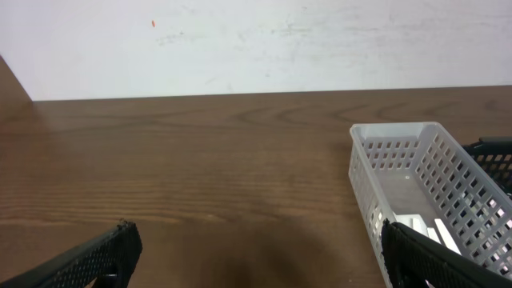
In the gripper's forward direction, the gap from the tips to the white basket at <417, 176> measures twenty-seven centimetres.
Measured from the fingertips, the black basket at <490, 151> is thirty-nine centimetres away.
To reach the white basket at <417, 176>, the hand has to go right.
